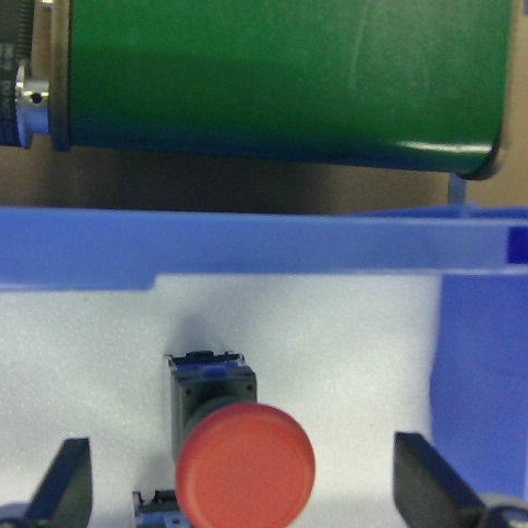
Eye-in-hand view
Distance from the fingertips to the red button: 0.9 cm.
